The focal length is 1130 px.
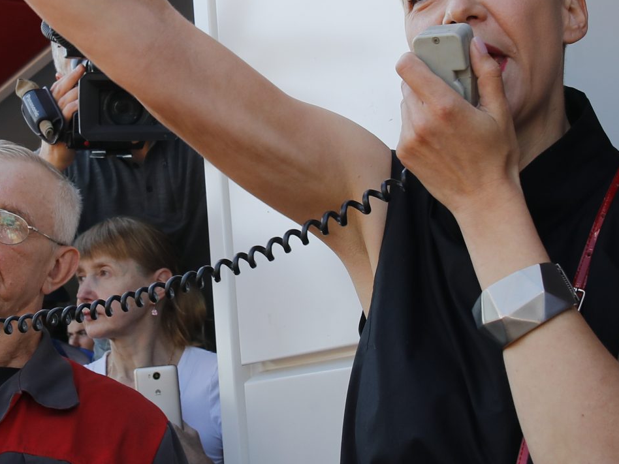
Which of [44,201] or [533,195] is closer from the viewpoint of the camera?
[533,195]

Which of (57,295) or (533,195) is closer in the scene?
(533,195)

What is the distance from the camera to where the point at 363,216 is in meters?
1.63

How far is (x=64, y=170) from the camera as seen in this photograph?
13.3ft

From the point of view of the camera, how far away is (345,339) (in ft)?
7.28

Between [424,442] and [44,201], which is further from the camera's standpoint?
[44,201]

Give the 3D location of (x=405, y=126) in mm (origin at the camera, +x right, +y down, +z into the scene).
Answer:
(112, -125, 1347)

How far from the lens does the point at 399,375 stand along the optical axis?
1351 millimetres

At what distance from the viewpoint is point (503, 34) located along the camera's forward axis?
1.54 meters

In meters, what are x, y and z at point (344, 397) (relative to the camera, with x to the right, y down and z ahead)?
(0.06, 0.32, 2.26)

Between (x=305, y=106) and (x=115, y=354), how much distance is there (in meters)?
2.06

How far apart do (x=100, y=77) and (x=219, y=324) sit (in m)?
0.78

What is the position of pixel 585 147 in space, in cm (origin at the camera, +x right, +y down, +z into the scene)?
(35, -11, 150)

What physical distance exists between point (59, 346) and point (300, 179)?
1.93 metres

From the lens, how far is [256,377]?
8.18 ft

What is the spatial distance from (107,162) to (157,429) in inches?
73.9

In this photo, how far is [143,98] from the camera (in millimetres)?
1593

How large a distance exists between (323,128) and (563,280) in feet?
1.70

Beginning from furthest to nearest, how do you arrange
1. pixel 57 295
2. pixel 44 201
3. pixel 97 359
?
pixel 57 295
pixel 97 359
pixel 44 201

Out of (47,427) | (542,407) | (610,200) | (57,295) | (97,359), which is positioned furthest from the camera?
(57,295)

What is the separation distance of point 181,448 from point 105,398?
7.6 inches

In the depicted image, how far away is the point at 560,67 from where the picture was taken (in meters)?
1.62

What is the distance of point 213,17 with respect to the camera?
8.92 feet
